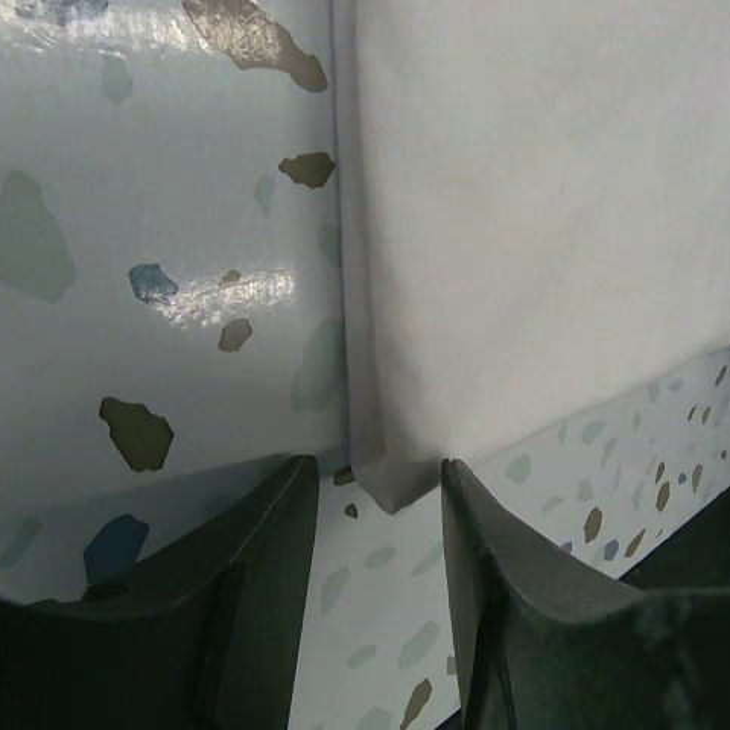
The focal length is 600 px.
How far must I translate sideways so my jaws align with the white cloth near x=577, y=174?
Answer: right by 5.6cm
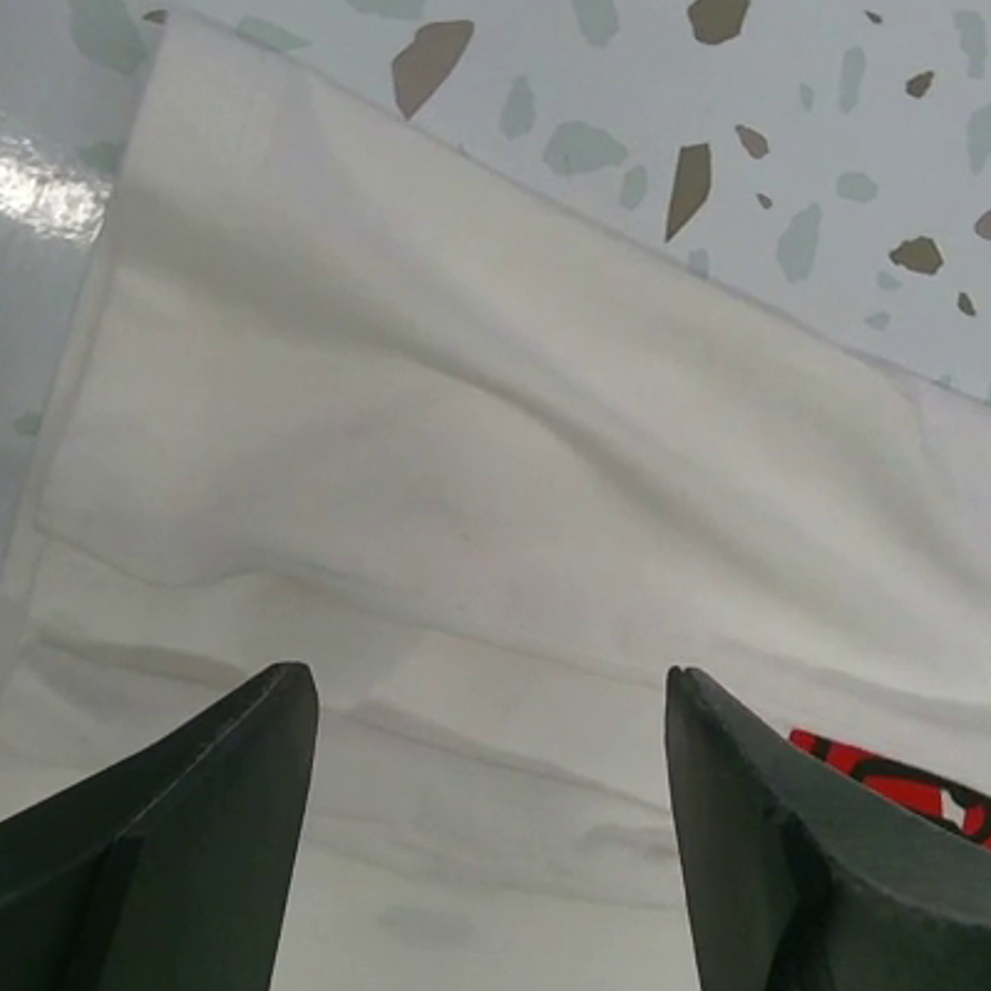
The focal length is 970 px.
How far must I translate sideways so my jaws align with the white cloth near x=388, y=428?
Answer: left by 2.8cm
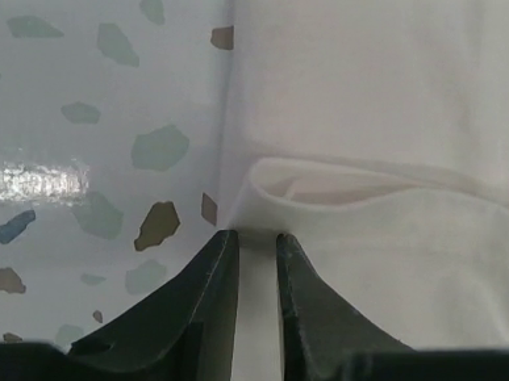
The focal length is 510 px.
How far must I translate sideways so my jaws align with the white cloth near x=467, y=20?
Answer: right by 7.1cm
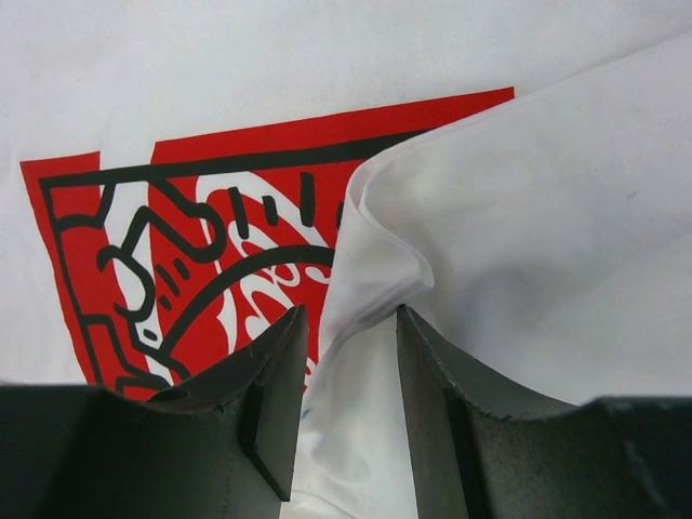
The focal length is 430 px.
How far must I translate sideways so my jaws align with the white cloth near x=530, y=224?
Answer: right by 5.9cm
